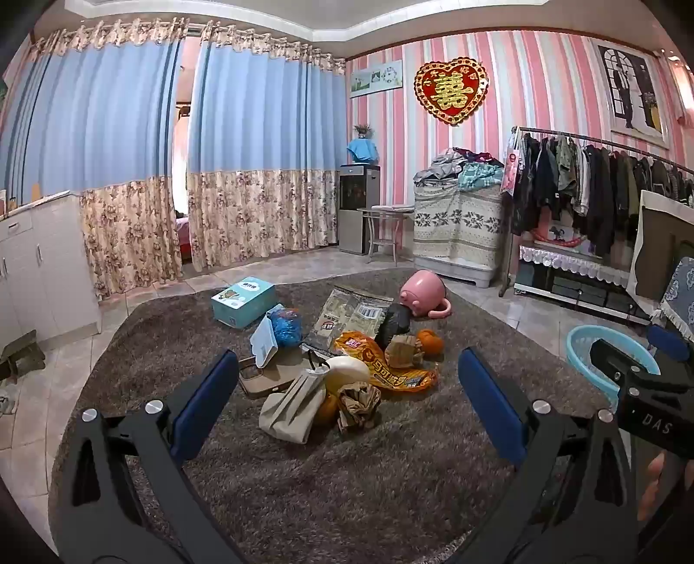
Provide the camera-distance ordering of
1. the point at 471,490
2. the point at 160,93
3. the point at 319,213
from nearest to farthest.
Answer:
the point at 471,490 < the point at 160,93 < the point at 319,213

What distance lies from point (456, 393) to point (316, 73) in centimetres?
345.7

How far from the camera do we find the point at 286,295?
1.821 ft

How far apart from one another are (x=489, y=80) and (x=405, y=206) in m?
1.662

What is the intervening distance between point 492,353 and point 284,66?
321.9 cm

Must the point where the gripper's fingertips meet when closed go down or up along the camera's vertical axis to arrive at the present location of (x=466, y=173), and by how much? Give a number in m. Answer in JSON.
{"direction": "up", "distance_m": 0.857}

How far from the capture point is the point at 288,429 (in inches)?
8.63

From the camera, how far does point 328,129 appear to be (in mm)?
2874

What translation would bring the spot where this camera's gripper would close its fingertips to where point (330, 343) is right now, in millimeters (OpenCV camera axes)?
(-23, 60, 240)

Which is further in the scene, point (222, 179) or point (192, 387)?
point (222, 179)

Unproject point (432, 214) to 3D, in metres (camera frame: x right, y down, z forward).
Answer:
(0.735, -0.532, 2.176)

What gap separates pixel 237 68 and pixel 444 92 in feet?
6.947

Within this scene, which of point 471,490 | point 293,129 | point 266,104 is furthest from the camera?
point 293,129

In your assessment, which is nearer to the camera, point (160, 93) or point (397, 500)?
point (397, 500)

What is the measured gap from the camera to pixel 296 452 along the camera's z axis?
8.56 inches

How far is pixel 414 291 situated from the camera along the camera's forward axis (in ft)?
1.592

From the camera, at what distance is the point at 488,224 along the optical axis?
1876mm

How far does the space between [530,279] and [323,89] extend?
118.86 inches

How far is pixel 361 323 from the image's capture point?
0.386m

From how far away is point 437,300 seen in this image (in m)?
0.490

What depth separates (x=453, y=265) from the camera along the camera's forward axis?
214.9cm

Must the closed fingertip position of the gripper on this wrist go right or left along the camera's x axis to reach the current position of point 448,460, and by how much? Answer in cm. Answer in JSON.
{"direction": "right", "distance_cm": 9.8}

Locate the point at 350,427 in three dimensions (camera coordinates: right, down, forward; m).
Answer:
(0.004, 0.159, 0.251)

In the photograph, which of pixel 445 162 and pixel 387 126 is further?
pixel 387 126

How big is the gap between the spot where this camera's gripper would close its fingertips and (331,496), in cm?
15.8

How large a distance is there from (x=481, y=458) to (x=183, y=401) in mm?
266

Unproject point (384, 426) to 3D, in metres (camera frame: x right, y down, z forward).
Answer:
(0.040, 0.158, 0.249)
